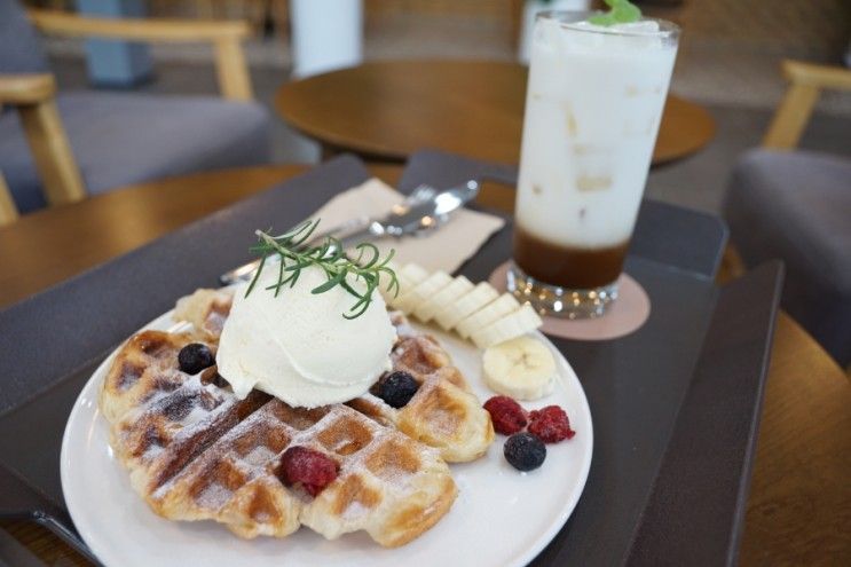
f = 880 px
In camera coordinates, the scoop of vanilla ice cream has a depth of 33.9 centimetres.
The segment joining the scoop of vanilla ice cream near [304, 343] and the knife near [386, 223] has a length of 16.1 centimetres.
Comparing the white paper napkin with the golden brown waffle near [258, 428], the nearer to the camera is the golden brown waffle.
The depth of the fork is 50.4 centimetres.
When the tall drinking glass and the knife are compared by distance to the camera, the closer is the tall drinking glass.
The depth at pixel [600, 481] is 34.2 centimetres.
A straight line from the tall drinking glass near [586, 156] to the fork near [395, 209] would be 13.2 centimetres long.
From where the picture was taken, pixel [483, 448] is about 33.3 centimetres away.
